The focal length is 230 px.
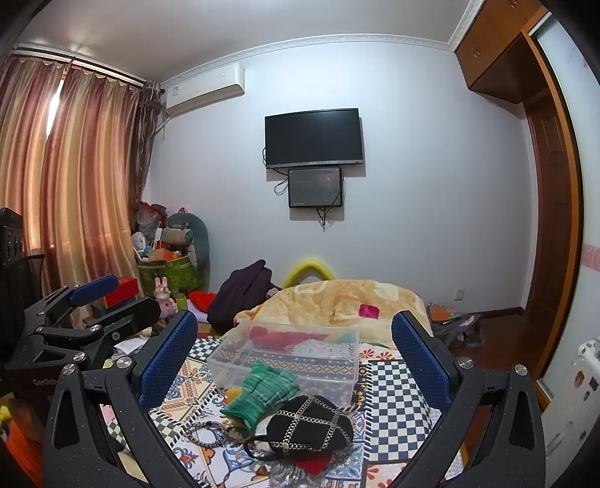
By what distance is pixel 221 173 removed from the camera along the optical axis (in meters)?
1.86

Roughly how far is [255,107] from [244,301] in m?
1.58

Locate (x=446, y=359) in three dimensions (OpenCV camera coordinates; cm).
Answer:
(6.2, 4.4, 7.0)

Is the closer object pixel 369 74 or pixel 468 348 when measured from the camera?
pixel 468 348

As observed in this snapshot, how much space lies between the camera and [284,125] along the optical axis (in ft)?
5.24

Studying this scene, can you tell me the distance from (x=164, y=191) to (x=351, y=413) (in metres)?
2.36

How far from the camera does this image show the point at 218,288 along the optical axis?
6.721 feet

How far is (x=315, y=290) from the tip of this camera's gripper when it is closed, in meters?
0.92

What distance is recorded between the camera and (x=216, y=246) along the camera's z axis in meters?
1.98

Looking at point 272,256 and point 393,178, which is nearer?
point 393,178

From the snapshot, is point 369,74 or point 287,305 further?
point 369,74

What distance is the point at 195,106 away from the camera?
179.7 cm

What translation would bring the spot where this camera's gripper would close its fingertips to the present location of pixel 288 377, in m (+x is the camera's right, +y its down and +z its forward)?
(-0.008, 0.153, 0.177)

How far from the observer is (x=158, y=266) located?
62.26 inches

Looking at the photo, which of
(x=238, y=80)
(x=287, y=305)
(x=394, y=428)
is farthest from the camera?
(x=238, y=80)

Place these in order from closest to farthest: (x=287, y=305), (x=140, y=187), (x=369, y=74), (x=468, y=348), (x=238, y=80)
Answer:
(x=287, y=305), (x=468, y=348), (x=369, y=74), (x=238, y=80), (x=140, y=187)

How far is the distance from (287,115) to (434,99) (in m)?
1.24

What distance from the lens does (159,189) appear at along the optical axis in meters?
2.03

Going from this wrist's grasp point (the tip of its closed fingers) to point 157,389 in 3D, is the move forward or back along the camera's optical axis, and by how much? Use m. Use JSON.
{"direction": "back", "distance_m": 0.061}

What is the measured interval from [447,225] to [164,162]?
2635mm

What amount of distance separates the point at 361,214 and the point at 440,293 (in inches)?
36.56

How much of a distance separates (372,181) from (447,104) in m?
1.01

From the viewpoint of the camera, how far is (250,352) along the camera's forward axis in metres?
0.49

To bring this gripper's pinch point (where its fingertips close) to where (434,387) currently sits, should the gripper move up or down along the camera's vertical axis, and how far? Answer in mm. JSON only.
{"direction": "down", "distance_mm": 19}

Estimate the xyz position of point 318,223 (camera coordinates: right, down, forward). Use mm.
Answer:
(192, -190, 1746)

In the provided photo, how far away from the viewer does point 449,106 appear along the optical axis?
1.30 meters

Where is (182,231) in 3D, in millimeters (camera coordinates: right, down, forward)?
(-944, -148, 1828)
